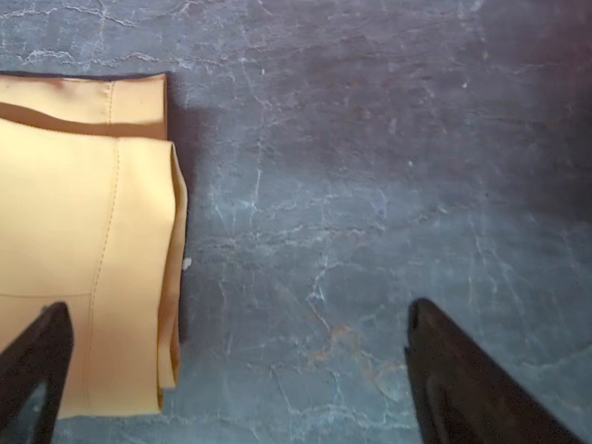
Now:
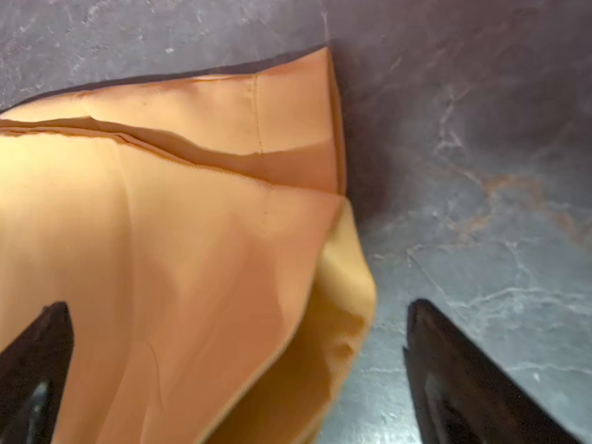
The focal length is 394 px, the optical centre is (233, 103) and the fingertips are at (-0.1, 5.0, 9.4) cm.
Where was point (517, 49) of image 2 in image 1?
[367, 249]
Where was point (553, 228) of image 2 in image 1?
[360, 368]
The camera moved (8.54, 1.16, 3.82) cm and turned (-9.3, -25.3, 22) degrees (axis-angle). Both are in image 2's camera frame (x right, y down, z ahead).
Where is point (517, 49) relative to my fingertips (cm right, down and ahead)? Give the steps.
Match in image 1: (367, 249)
Lens distortion: small
Without the rotation = (367, 249) rotated by (9.3, 25.3, -22) degrees = (651, 100)
Shift in x = 651 - 517 = 134 px
Pixels from centre = 651 - 233 = 418 px
Depth = (focal length * move right - pixels from centre * move ahead) / shift = (394 * 8.54 - 418 * 3.82) / 134 = (3364.76 - 1596.76) / 134 = 1768 / 134 = 13.2 cm
Right of the camera = (x - centre x) * depth / focal length = (517 - 233) * 13.2 / 394 = 9.5 cm
Down from the camera = (y - centre y) * depth / focal length = (49 - 103) * 13.2 / 394 = -1.8 cm
Offset = (right, down, depth) - fingertips = (9.5, -1.8, 13.2) - (-0.1, 5.0, 9.4) = (9.6, -6.8, 3.8) cm
If I closed now, would that point be between the fingertips? no
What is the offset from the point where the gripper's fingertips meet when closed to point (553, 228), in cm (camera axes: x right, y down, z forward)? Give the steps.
Match in image 1: (360, 368)
Lens distortion: small
Without the rotation = (360, 368) rotated by (9.3, 25.3, -22) degrees = (688, 240)
Shift in x = 688 - 553 = 135 px
Pixels from centre = 688 - 233 = 455 px
Depth = (focal length * move right - pixels from centre * move ahead) / shift = (394 * 8.54 - 455 * 3.82) / 135 = (3364.76 - 1738.1) / 135 = 1626.66 / 135 = 12.0 cm
Right of the camera ≈ 9.8 cm
Down from the camera ≈ 3.6 cm
Offset = (right, down, depth) - fingertips = (9.8, 3.6, 12.0) - (-0.1, 5.0, 9.4) = (9.9, -1.4, 2.6) cm
If I closed now, would that point be between the fingertips? no
